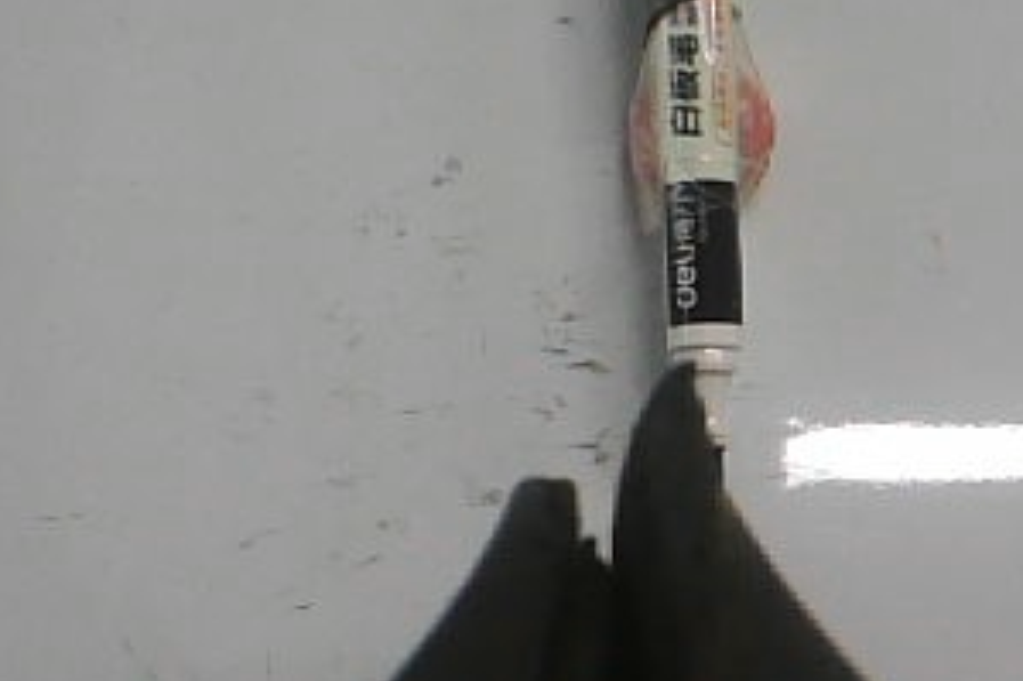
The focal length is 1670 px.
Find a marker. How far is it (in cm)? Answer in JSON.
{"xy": [703, 121], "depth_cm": 32.1}
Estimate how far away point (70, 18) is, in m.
0.354
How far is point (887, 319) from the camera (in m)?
0.338
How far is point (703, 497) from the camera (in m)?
0.118
